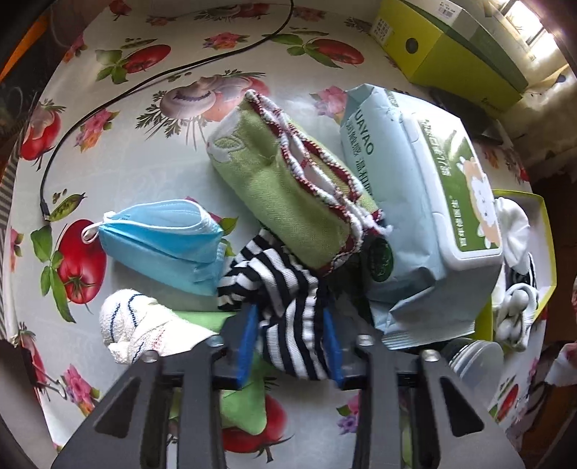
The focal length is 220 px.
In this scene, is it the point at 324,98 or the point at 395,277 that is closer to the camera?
the point at 395,277

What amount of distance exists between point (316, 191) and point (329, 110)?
0.118 m

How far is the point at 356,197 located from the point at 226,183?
8.8 cm

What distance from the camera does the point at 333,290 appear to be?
0.136m

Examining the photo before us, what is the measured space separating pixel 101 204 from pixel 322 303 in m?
0.175

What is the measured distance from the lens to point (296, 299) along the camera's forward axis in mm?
110

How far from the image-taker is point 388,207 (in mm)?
109

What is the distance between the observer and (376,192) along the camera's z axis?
0.117 meters

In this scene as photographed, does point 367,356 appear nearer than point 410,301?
Yes

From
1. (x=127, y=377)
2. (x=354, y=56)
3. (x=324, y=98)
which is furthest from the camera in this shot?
(x=354, y=56)

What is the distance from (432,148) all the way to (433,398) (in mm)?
115

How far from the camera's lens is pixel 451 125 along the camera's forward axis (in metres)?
0.109

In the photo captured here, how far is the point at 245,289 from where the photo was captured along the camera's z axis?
0.107 metres

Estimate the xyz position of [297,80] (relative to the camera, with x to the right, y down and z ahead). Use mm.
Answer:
(8, -149, 179)

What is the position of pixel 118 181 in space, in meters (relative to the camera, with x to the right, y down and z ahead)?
(-0.133, -0.043, 0.134)

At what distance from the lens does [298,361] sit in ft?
0.318

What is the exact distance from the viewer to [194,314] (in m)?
0.115
